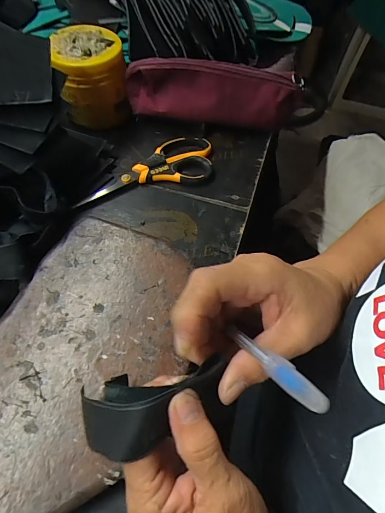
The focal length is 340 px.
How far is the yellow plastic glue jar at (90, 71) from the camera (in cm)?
45.1
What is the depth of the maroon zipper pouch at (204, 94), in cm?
44.4
